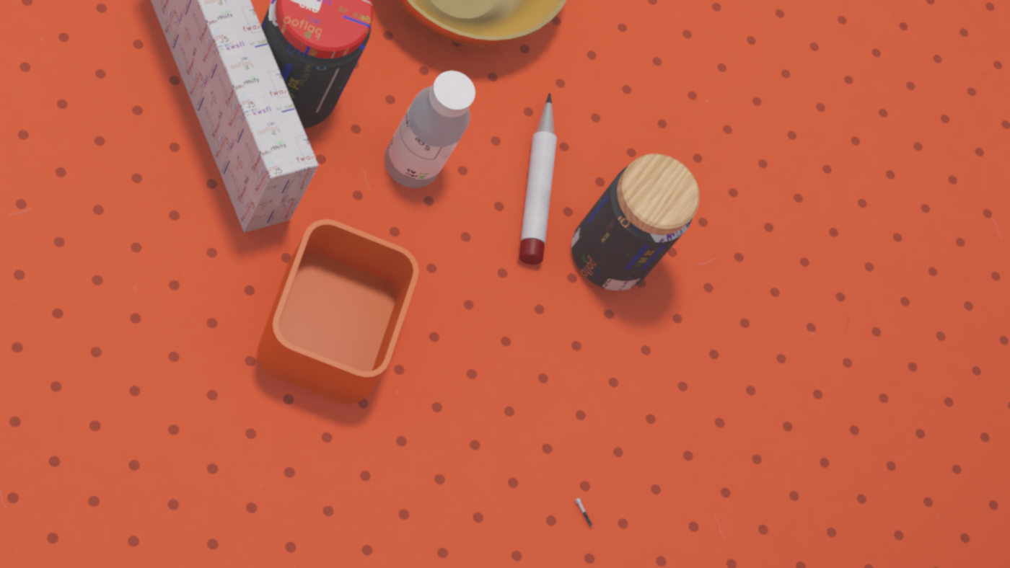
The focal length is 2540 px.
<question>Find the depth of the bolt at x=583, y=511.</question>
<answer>1.82 metres</answer>
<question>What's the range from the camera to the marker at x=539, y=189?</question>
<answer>1.89 metres</answer>
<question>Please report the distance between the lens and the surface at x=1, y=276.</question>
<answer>1.76 metres</answer>
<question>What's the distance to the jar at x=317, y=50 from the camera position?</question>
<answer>1.76 metres</answer>
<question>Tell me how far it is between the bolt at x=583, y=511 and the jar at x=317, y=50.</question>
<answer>0.38 metres</answer>
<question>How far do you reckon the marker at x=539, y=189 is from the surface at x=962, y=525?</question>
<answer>0.41 metres</answer>
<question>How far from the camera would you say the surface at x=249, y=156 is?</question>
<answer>1.77 metres</answer>
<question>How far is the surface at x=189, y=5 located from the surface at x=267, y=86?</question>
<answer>0.09 metres</answer>
